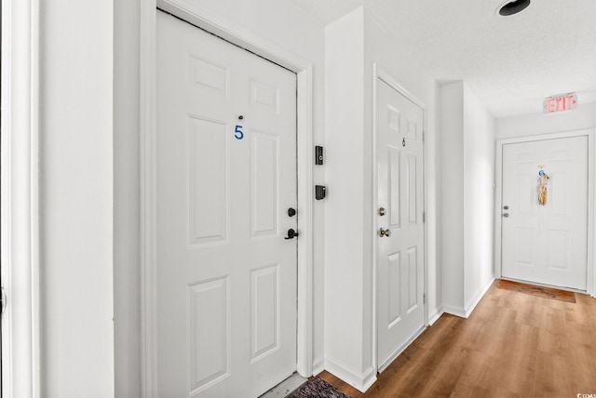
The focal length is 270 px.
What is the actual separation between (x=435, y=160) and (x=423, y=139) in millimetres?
394

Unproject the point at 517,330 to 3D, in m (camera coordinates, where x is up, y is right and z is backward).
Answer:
(-1.17, 1.94, -2.43)

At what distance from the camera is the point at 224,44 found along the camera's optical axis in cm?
139

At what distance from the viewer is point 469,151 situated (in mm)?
2904

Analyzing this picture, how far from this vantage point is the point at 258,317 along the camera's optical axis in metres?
1.55

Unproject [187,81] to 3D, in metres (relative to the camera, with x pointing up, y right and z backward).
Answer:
(0.54, -0.50, -1.25)

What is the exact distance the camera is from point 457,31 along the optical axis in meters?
1.92

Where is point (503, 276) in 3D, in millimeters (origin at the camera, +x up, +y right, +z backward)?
(-1127, 2976, -3977)

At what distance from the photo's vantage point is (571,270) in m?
3.49

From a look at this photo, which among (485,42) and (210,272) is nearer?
(210,272)

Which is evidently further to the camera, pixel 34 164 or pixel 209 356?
pixel 209 356

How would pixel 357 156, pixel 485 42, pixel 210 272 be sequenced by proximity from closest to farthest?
pixel 210 272 → pixel 357 156 → pixel 485 42

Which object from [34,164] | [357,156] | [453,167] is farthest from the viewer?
[453,167]

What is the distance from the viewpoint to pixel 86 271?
0.72m

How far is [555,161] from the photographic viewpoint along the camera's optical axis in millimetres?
3572

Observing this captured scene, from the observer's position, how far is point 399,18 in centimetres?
178

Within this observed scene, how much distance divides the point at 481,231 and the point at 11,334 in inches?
158

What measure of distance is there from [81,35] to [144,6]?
48 cm

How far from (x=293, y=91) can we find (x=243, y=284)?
1.20m

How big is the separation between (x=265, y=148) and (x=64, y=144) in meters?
0.99

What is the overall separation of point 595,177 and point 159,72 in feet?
15.3

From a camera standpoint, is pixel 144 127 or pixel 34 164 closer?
pixel 34 164

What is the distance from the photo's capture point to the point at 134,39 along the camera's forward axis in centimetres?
106
